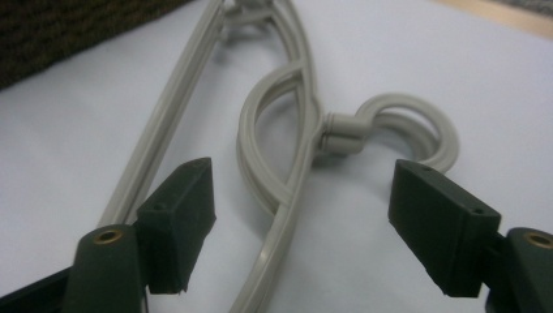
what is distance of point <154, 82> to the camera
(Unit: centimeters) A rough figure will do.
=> 26 cm
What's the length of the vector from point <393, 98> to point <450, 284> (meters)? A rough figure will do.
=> 0.15 m
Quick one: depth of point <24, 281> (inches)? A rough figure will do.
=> 6 in
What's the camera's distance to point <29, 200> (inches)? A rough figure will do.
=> 7 in
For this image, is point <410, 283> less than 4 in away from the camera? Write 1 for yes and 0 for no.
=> 0
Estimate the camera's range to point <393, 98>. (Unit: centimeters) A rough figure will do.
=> 20 cm
